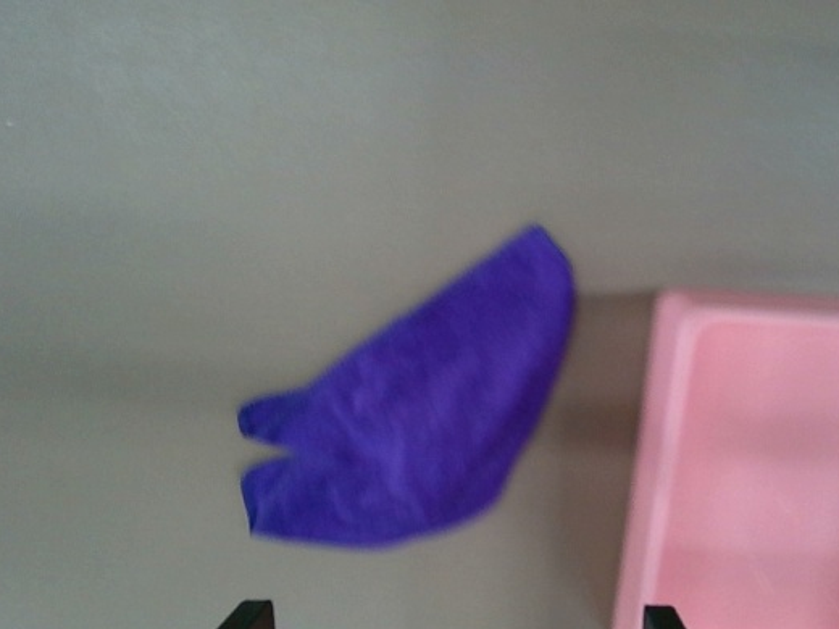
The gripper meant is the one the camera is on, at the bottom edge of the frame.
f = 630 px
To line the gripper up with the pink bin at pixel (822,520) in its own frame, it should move 9.8in right and 2.8in down.
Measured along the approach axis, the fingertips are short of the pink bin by 11.4in.
